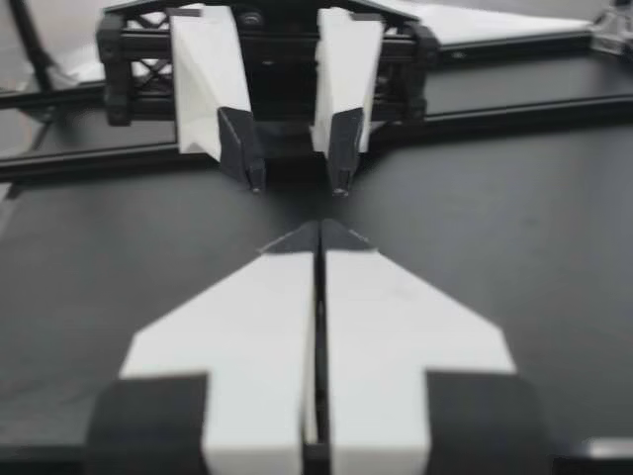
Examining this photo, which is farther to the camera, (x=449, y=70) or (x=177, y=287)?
(x=449, y=70)

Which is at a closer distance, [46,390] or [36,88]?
[46,390]

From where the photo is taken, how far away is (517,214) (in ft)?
1.910

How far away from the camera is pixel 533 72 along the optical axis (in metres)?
0.805

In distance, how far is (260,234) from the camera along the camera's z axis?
58.8 cm

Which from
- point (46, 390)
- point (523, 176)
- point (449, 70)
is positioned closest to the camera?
point (46, 390)

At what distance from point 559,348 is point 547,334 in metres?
0.014

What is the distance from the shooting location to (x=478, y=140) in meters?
0.690

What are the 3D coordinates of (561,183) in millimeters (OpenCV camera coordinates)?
(242, -62, 616)

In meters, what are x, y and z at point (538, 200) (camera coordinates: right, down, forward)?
(0.213, -0.044, 0.596)

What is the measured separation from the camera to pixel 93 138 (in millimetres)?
752

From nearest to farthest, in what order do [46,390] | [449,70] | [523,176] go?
[46,390] < [523,176] < [449,70]

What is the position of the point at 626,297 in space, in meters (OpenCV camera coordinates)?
(0.243, 0.039, 0.488)

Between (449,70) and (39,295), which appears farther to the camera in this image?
(449,70)

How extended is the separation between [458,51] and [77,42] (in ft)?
1.814

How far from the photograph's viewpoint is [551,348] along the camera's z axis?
1.491 feet

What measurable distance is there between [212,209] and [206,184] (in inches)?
1.84

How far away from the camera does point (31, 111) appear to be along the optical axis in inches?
32.46

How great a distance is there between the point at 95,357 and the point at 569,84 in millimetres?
631

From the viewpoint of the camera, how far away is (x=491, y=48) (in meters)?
0.852

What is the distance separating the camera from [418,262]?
539 mm

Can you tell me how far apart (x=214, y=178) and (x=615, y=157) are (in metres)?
0.415

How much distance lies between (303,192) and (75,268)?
0.746 ft
